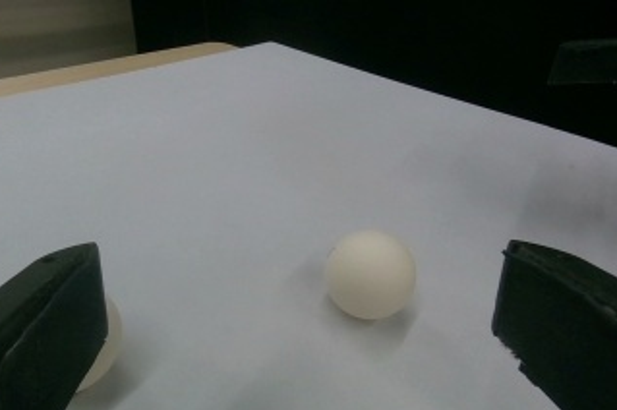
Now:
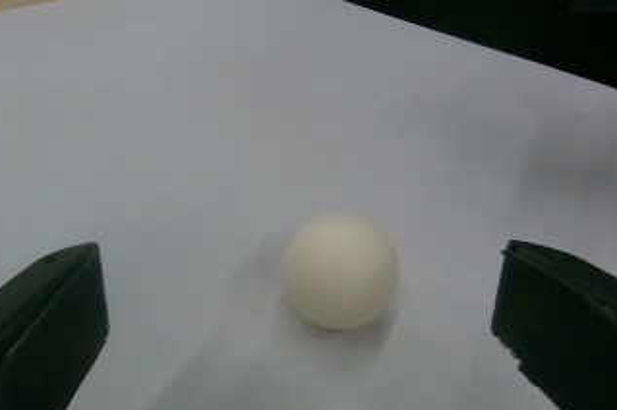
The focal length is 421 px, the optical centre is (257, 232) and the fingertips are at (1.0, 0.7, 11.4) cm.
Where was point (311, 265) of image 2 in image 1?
[350, 266]
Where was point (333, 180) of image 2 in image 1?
[362, 213]
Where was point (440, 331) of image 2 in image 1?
[451, 328]
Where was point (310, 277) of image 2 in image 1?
[349, 275]
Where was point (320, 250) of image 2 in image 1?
[357, 254]
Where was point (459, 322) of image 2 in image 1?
[467, 321]
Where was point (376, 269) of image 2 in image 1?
[400, 269]
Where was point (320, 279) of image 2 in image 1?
[357, 276]
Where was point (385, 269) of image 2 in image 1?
[408, 272]
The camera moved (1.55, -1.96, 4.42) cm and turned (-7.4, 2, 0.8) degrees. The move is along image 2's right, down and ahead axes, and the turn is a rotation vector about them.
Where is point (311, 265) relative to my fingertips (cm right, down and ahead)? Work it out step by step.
Same point in image 1: (350, 266)
Lens distortion: small
Without the rotation = (350, 266) rotated by (7.4, -2, -0.8) degrees = (335, 210)
Shift in y = 210 - 265 = -55 px
Pixels from centre = 210 - 232 = -22 px
Depth = (focal length * move down - pixels from centre * move ahead) / shift = (421 * (-1.96) - (-22) * 4.42) / (-55) = (-825.16 - (-97.24)) / (-55) = -727.92 / (-55) = 13.2 cm
Right of the camera = (x - centre x) * depth / focal length = (311 - 257) * 13.2 / 421 = 1.7 cm
Down from the camera = (y - centre y) * depth / focal length = (265 - 232) * 13.2 / 421 = 1.0 cm
Offset = (right, down, depth) - fingertips = (1.7, 1.0, 13.2) - (1.0, 0.7, 11.4) = (0.7, 0.3, 1.8) cm
Would the fingertips close on that exact spot? no
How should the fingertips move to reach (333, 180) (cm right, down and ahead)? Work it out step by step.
Same point in image 1: (362, 213)
Lens distortion: small
Without the rotation = (362, 213) rotated by (7.4, -2, -0.8) degrees = (347, 157)
Shift in y = 157 - 180 = -23 px
Pixels from centre = 157 - 232 = -75 px
Depth = (focal length * move down - pixels from centre * move ahead) / shift = (421 * (-1.96) - (-75) * 4.42) / (-23) = (-825.16 - (-331.5)) / (-23) = -493.66 / (-23) = 21.5 cm
Right of the camera = (x - centre x) * depth / focal length = (333 - 257) * 21.5 / 421 = 3.9 cm
Down from the camera = (y - centre y) * depth / focal length = (180 - 232) * 21.5 / 421 = -2.7 cm
Offset = (right, down, depth) - fingertips = (3.9, -2.7, 21.5) - (1.0, 0.7, 11.4) = (2.9, -3.4, 10.1) cm
Would the fingertips close on that exact spot? no
